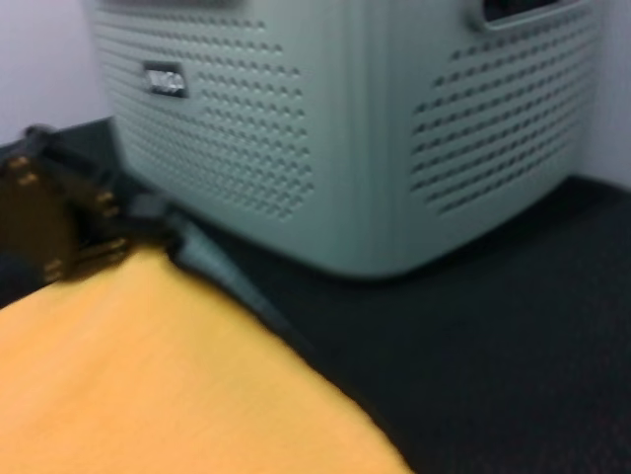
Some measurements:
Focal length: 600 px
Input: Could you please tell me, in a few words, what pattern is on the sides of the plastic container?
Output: Rows of small holes or dimples
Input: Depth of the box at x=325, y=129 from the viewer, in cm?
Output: 30 cm
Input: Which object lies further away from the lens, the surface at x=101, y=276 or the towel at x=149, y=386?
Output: the surface at x=101, y=276
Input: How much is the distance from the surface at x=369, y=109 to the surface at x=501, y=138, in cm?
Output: 10 cm
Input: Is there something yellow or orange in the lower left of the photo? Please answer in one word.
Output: Yes
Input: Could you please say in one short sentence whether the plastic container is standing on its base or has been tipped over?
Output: The container is standing upright on its base.
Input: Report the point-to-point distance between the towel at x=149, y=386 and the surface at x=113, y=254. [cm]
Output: 11 cm
